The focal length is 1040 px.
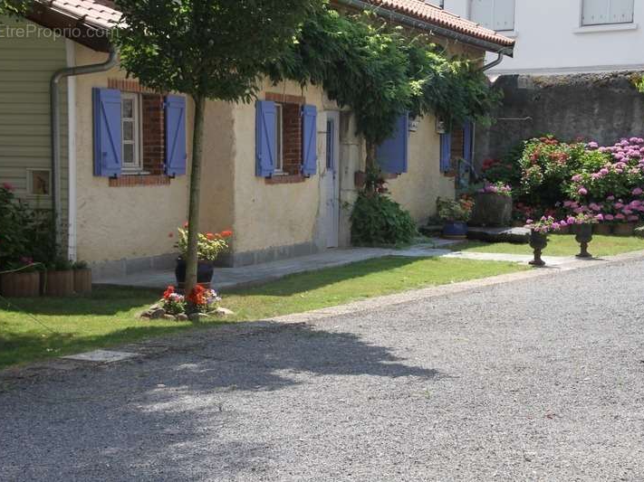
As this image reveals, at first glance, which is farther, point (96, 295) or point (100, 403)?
point (96, 295)

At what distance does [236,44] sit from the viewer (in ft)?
29.2

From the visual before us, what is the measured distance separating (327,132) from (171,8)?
7.20 m

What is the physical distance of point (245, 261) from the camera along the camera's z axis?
13540mm

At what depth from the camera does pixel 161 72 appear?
926 centimetres

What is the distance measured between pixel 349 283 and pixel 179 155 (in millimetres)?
2782

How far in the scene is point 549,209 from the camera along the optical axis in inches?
778

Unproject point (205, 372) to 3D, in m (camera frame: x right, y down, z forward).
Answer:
(-0.80, 0.90, 7.06)

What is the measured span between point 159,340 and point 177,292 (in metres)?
2.30

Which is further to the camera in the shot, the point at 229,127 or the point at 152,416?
the point at 229,127

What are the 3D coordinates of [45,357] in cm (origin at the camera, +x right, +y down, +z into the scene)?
(-199, 84, 745)

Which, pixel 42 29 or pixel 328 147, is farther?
pixel 328 147

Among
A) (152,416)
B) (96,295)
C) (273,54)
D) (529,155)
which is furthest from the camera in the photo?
(529,155)

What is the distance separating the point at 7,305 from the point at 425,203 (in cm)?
1049

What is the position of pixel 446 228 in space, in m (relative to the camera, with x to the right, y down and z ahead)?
(2.18, -0.22, 18.04)

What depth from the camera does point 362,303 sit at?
10.4 m

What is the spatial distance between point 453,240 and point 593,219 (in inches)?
95.0

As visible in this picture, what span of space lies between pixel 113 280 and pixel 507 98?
452 inches

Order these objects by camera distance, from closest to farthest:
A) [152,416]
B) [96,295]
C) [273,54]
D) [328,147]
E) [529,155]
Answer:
1. [152,416]
2. [273,54]
3. [96,295]
4. [328,147]
5. [529,155]

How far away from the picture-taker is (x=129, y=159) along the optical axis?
1256 centimetres

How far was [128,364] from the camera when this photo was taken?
288 inches

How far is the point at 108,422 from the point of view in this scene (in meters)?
5.66

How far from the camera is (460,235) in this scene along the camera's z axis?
59.3 ft
